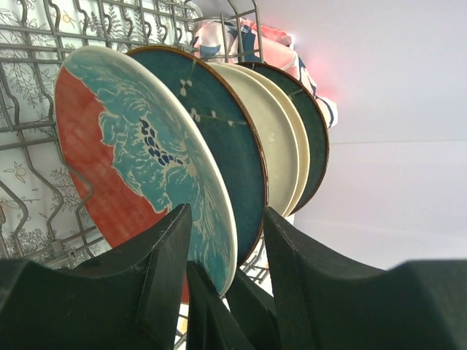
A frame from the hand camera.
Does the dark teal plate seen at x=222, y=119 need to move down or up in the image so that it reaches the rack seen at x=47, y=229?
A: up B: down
B
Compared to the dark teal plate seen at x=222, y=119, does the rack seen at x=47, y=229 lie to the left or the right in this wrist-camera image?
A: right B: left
B
